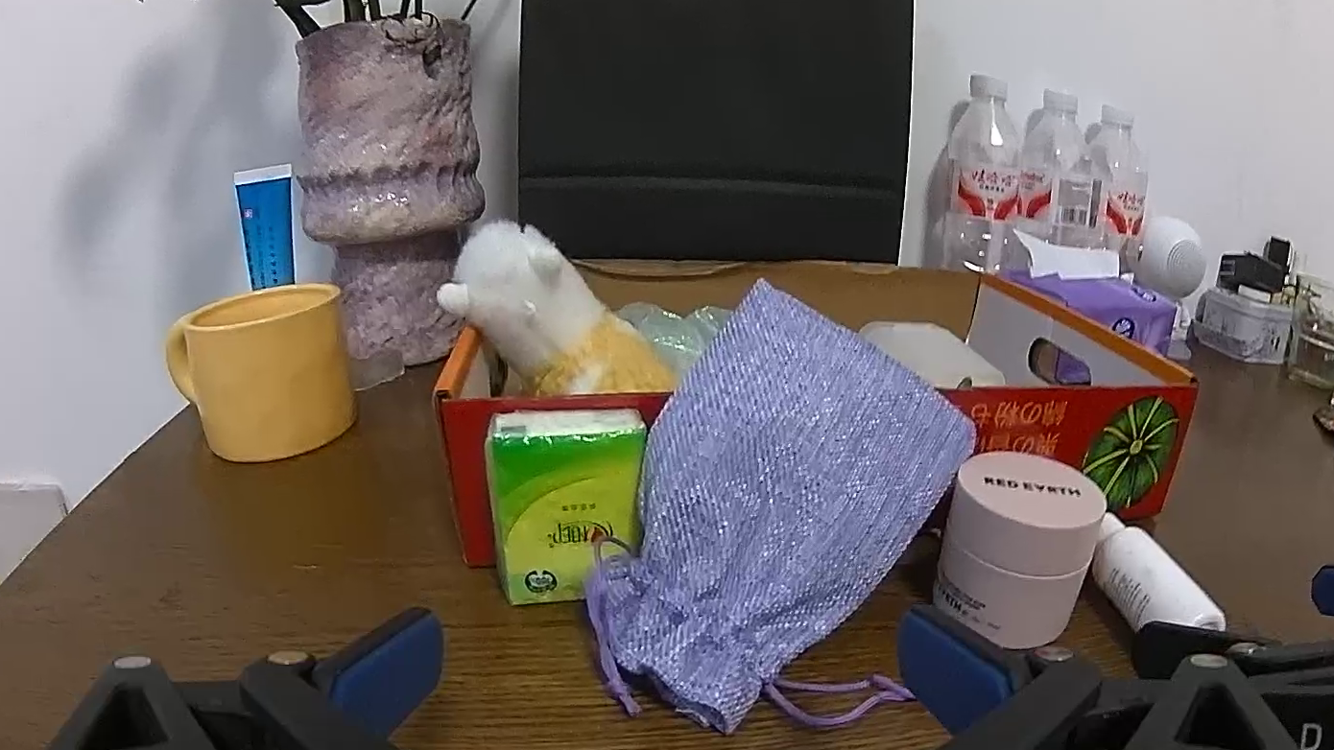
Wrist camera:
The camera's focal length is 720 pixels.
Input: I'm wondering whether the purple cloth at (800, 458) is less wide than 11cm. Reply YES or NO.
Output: YES.
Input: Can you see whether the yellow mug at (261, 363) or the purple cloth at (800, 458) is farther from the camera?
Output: yellow mug
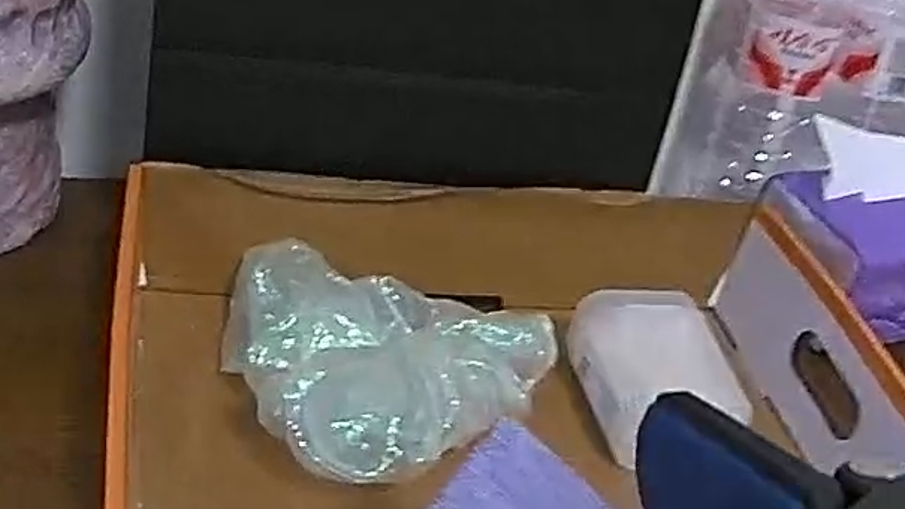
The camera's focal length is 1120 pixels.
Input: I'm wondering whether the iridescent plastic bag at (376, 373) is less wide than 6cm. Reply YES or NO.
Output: NO.
